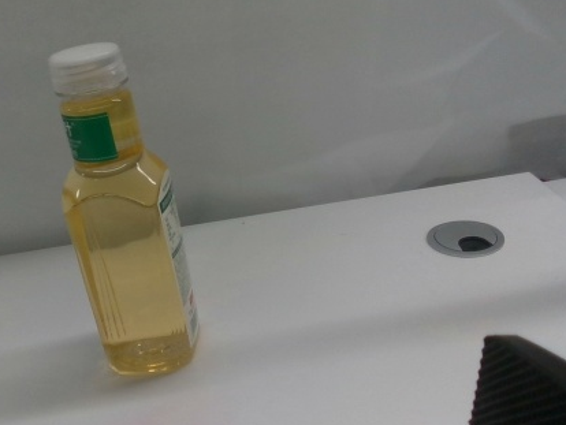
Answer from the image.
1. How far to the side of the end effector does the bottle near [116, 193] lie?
It comes to 51 mm left.
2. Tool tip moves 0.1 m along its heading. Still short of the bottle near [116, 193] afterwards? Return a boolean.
True
